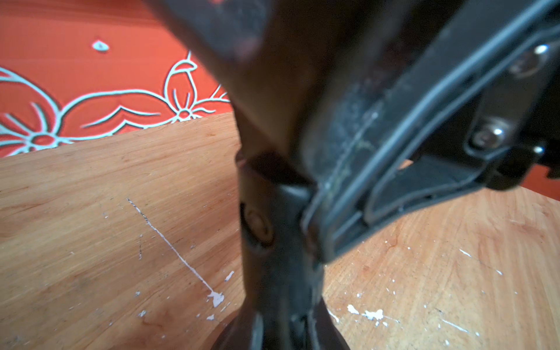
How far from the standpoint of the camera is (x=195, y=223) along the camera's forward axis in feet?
0.768

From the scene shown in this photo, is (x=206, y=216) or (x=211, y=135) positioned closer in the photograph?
(x=206, y=216)

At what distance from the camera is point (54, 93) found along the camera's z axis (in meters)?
0.294

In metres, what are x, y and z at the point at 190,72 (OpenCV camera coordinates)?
(-0.201, -0.198, 0.427)

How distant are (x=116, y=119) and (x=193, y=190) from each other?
0.232 m

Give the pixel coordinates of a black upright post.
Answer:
(266, 212)

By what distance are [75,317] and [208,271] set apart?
0.320ft

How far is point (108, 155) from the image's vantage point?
316 millimetres

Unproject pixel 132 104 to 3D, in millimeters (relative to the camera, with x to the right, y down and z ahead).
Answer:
(-286, -114, 371)

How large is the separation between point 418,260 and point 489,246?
0.124 meters

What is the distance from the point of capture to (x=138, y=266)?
0.187 m

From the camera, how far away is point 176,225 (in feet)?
0.748

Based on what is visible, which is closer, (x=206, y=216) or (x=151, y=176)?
(x=206, y=216)

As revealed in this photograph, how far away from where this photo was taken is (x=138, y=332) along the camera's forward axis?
0.150 metres

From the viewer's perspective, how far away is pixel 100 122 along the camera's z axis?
34.7 cm

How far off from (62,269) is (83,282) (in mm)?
26

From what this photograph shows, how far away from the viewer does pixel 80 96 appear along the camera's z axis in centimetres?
31.5

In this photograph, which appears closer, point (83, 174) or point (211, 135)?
point (83, 174)
